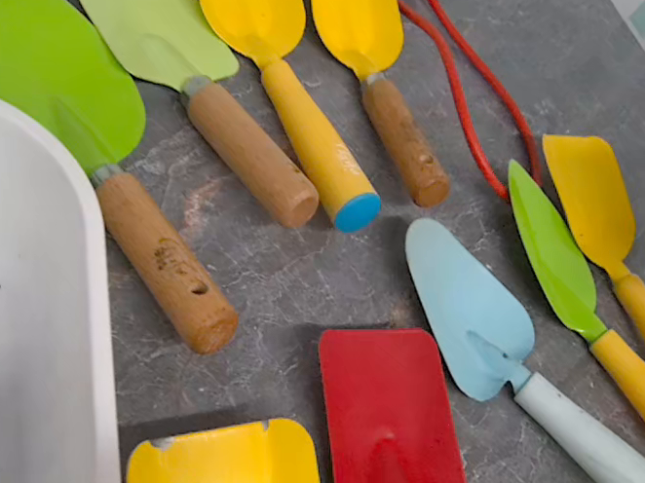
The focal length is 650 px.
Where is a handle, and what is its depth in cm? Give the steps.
Pixel: (192, 301)
Edges: (104, 180), (224, 346)
Apparent span = sqrt((224 - 104)**2 + (346 - 180)**2) = 205 px
Real span ~ 8.4 cm
Depth = focal length * real span / apparent span = 650 * 8.4 / 205 = 26.6 cm
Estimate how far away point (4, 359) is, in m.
0.230
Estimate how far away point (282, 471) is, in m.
0.243
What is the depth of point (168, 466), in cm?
22.3
